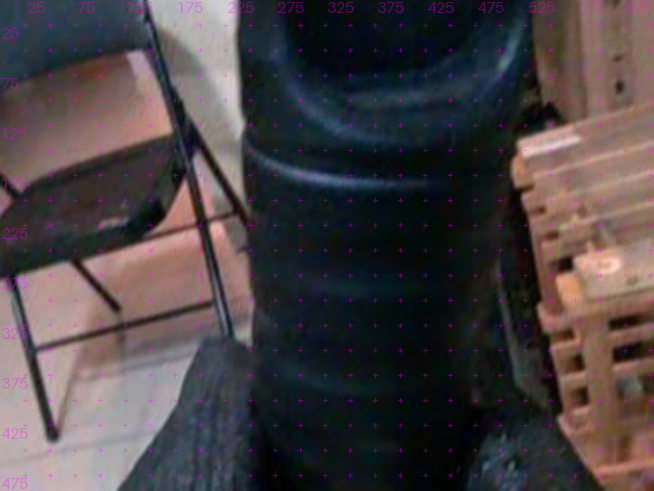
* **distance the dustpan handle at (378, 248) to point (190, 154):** 1.197 meters
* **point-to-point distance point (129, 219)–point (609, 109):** 0.664 meters
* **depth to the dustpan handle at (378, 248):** 0.062 meters
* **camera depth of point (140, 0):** 1.231 meters
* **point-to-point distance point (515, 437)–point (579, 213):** 0.531 meters
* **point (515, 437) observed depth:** 0.075 meters
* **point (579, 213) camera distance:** 0.575 meters
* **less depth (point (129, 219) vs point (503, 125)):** Point (503, 125)
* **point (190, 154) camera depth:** 1.226 meters
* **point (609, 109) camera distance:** 0.725 meters
